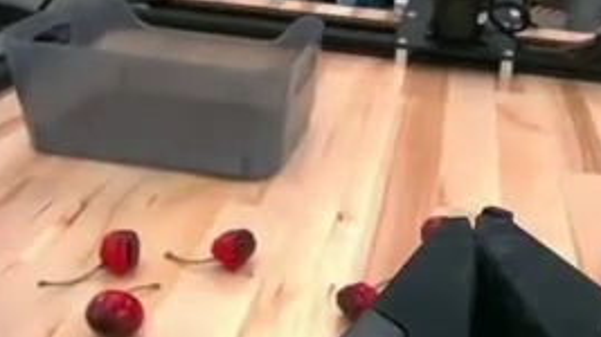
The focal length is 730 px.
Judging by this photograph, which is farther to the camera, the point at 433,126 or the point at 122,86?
the point at 433,126

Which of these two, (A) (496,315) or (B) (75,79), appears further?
(B) (75,79)

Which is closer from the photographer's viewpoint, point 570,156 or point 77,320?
point 77,320

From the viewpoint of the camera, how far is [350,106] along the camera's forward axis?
621 mm

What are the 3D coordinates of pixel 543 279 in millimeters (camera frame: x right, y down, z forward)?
(27, 12, 79)

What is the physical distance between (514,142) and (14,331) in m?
0.382

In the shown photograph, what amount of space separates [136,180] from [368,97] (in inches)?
9.18

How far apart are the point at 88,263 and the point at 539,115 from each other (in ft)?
1.309

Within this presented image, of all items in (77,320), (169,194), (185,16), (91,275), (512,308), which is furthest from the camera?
(185,16)

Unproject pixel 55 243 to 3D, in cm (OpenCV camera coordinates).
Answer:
(-13.2, 4.0, 42.6)

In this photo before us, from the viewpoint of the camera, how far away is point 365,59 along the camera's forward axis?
2.400 ft

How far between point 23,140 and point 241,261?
0.716 ft

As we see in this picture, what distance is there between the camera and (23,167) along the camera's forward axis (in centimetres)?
50.3

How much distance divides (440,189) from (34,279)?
25.5 centimetres

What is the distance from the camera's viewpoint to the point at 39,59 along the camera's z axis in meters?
0.500

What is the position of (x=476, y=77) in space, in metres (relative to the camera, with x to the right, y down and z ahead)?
(0.176, -0.091, 0.707)

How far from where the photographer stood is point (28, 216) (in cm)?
44.9

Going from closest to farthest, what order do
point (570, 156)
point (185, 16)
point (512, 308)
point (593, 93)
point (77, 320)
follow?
1. point (512, 308)
2. point (77, 320)
3. point (570, 156)
4. point (593, 93)
5. point (185, 16)

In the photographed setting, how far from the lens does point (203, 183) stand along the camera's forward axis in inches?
19.59

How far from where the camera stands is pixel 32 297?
0.383 meters

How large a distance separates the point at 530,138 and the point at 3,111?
40.9 centimetres

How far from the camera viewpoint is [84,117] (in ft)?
1.674

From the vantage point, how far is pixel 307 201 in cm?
47.7
